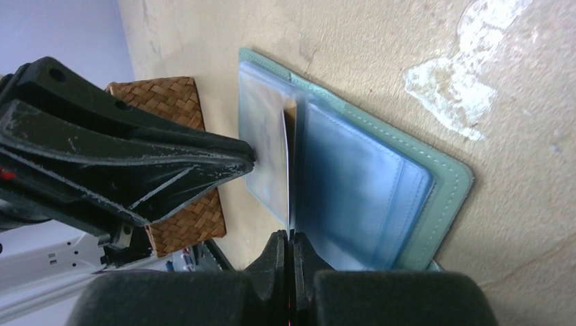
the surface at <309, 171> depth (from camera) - 15.6 centimetres
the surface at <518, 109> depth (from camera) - 7.9 centimetres
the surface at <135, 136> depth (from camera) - 17.3 centimetres
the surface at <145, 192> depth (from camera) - 18.4 centimetres
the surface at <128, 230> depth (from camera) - 19.7 centimetres
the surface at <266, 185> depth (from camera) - 19.9 centimetres
